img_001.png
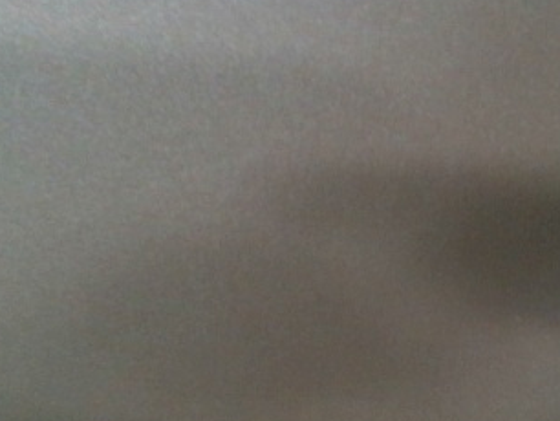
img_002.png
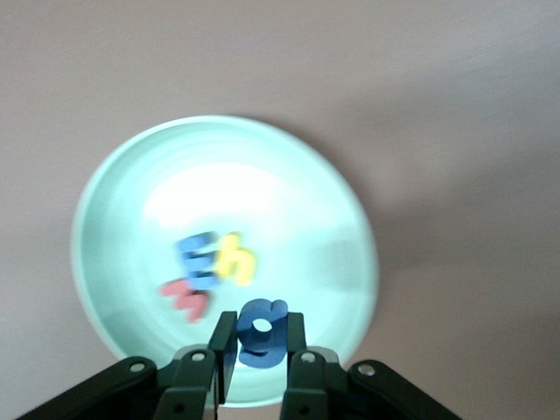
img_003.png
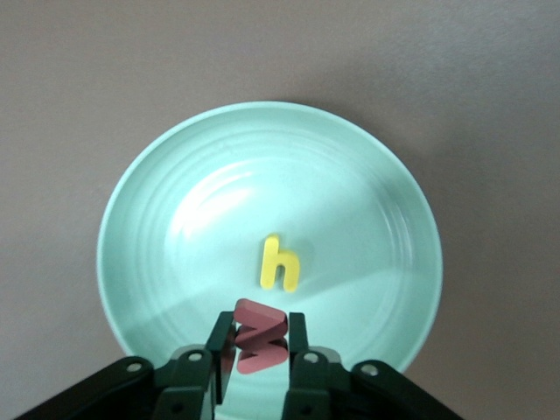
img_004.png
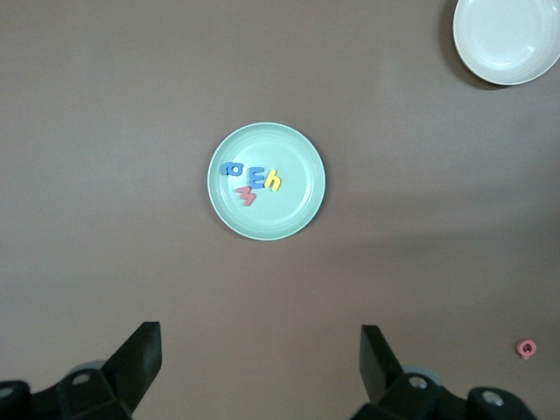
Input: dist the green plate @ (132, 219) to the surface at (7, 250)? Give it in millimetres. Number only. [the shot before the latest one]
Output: 100
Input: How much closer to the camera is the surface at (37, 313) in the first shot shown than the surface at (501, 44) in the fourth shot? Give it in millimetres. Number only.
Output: 442
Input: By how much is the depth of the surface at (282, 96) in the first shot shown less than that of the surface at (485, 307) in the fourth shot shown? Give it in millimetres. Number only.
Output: 512
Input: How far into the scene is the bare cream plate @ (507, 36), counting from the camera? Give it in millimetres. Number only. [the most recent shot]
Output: 583
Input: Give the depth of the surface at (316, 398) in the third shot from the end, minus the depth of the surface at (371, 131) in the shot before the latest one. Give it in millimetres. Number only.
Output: -115
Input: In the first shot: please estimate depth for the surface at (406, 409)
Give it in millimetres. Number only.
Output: 137
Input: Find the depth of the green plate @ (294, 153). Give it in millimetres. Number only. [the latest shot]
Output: 589
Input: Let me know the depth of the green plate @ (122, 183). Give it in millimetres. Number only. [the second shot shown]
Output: 230
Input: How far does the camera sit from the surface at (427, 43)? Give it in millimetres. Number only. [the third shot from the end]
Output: 202
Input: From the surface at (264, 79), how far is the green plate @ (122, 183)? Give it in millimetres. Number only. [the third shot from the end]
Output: 118
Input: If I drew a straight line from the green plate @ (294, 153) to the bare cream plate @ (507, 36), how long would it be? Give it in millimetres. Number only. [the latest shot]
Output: 422
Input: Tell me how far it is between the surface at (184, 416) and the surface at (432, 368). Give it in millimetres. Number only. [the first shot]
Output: 51
